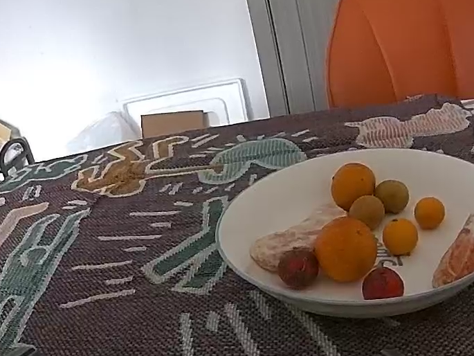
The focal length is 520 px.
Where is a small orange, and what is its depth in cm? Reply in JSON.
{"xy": [344, 244], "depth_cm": 31.1}
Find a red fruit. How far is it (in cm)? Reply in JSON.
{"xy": [383, 282], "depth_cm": 28.8}
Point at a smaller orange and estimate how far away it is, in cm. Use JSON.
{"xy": [398, 235], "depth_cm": 32.9}
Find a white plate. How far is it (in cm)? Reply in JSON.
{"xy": [290, 194], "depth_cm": 40.8}
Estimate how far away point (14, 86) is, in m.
1.99
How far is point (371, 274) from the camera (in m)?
0.30
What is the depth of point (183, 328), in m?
0.33
